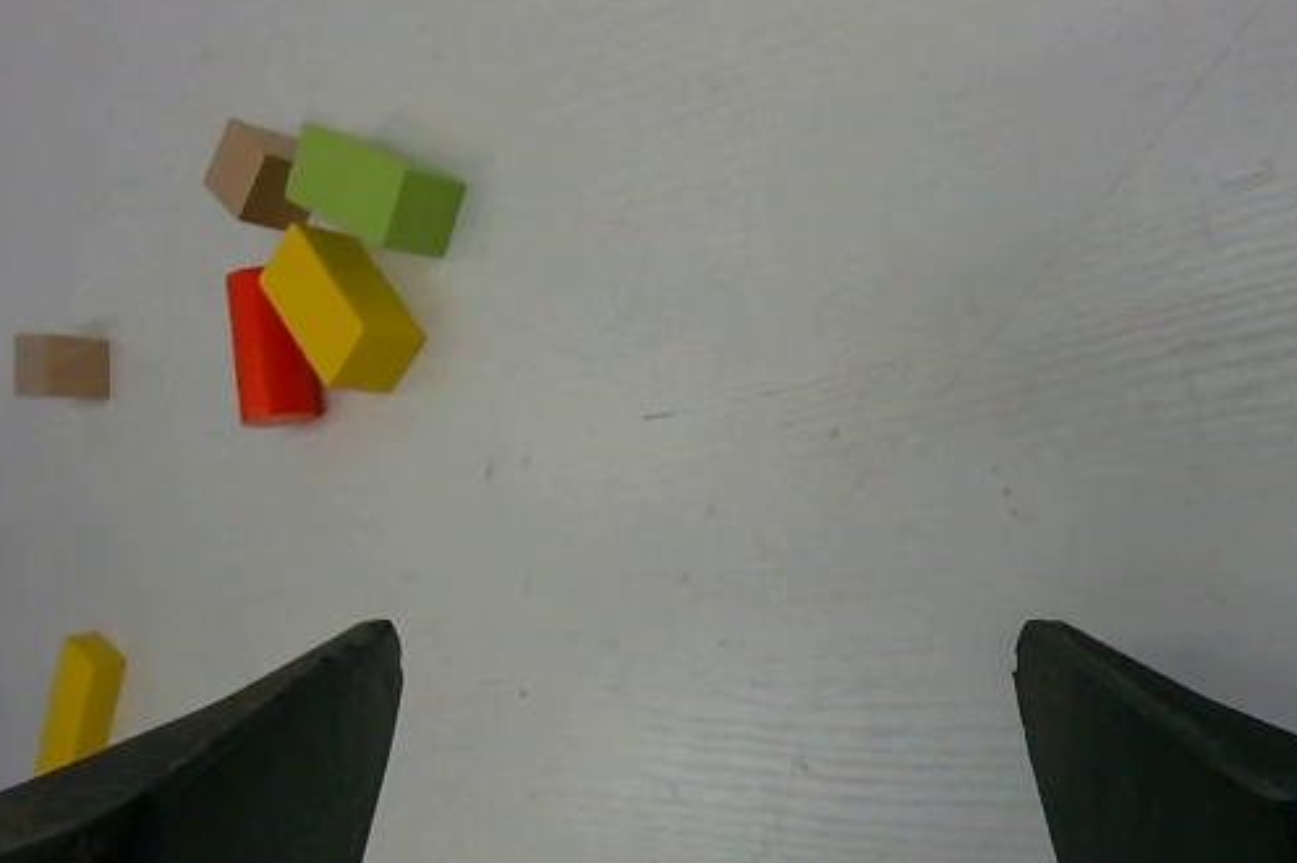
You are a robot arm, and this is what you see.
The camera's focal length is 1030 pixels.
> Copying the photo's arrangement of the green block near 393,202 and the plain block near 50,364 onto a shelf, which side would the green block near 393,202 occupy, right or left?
right
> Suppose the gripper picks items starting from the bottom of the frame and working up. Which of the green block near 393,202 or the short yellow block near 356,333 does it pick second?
the green block
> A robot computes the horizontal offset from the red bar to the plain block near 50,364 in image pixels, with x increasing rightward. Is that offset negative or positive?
negative
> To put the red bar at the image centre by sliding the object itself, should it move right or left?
right
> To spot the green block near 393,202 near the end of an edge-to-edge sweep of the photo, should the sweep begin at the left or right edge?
right
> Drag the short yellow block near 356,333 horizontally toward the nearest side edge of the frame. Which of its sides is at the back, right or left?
right
